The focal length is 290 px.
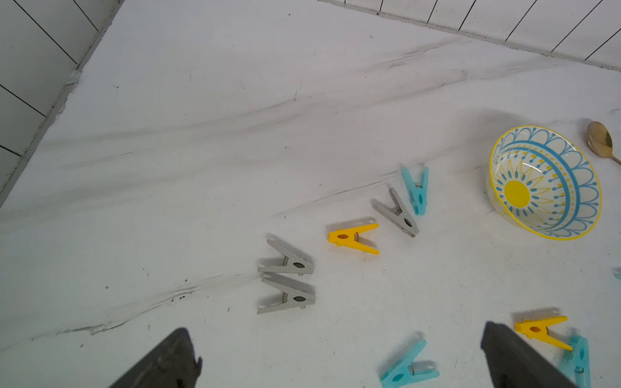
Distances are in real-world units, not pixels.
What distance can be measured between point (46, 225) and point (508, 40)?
0.650 metres

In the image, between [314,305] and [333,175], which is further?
[333,175]

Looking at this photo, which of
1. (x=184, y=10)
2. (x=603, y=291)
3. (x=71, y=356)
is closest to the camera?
(x=71, y=356)

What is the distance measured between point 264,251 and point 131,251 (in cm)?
13.2

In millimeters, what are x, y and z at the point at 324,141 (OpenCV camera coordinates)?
(19, -61, 357)

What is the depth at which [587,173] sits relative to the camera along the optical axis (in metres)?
0.301

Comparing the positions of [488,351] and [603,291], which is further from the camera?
[603,291]

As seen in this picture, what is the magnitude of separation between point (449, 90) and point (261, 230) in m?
0.302

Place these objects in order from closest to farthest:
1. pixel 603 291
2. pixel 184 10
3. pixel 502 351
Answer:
pixel 502 351 < pixel 603 291 < pixel 184 10

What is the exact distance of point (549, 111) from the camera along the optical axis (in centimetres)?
38.0

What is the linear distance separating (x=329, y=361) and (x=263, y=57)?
1.133ft

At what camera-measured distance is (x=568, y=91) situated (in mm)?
391

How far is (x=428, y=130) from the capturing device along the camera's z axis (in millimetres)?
366

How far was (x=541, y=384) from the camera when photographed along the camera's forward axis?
2.69 inches

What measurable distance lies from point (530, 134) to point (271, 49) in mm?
336

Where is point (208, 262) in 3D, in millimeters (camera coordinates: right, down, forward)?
(-102, 64, 313)

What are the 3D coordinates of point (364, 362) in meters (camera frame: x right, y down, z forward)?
(0.053, 0.150, 0.290)

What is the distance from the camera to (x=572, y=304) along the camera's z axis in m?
0.310

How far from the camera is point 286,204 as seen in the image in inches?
13.08

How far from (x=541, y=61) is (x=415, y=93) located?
212mm

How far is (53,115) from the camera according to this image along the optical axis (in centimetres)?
39.7

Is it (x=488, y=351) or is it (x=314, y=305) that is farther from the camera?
(x=314, y=305)

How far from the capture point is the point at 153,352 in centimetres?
8.4
